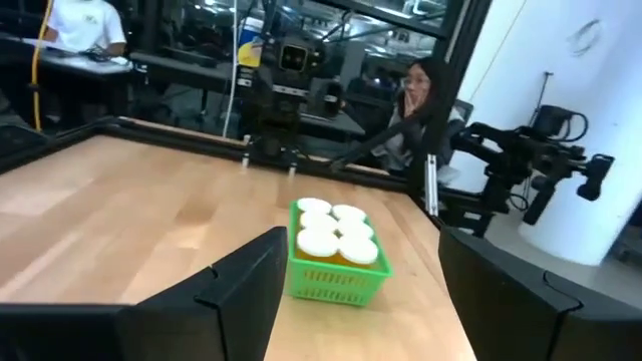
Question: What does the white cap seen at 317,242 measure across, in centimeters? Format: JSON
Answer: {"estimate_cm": 4.6}

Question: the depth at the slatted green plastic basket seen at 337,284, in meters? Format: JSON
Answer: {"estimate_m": 0.356}

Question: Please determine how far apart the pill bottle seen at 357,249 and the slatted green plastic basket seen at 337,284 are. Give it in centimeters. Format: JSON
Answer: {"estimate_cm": 4.4}

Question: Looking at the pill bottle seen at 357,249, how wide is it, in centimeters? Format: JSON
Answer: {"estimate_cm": 4.5}

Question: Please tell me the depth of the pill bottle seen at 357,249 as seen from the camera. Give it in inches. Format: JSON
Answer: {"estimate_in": 14.2}

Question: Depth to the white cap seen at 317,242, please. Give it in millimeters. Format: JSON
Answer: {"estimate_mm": 353}

